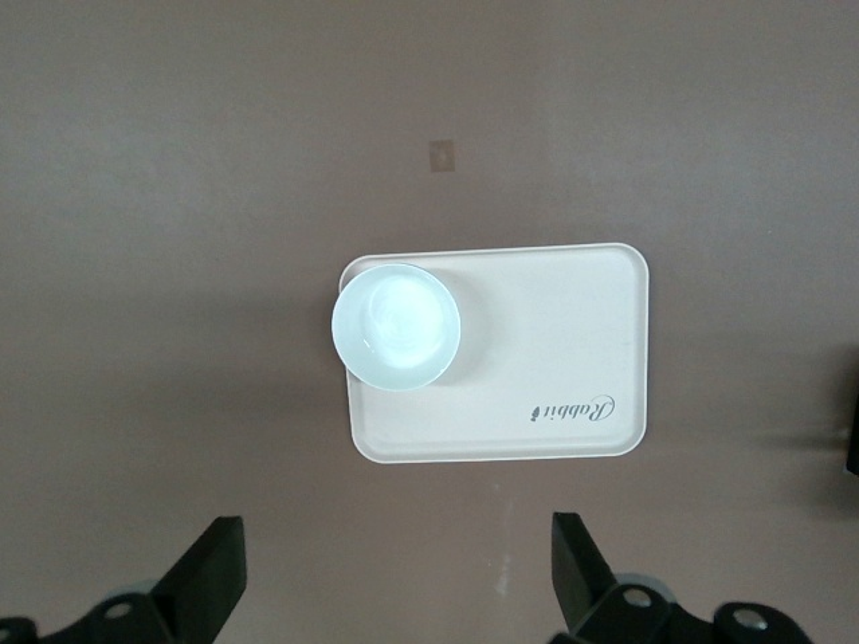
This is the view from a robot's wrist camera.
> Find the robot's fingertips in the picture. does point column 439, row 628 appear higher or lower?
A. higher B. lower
B.
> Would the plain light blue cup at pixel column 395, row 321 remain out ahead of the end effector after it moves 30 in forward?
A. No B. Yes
A.
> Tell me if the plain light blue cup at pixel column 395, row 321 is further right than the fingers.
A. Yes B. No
B.
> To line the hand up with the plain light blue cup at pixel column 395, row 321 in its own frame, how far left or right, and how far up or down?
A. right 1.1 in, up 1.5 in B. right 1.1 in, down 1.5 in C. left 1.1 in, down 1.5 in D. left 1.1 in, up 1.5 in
D.
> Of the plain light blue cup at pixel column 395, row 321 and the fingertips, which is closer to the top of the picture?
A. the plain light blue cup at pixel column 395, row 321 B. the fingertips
A.
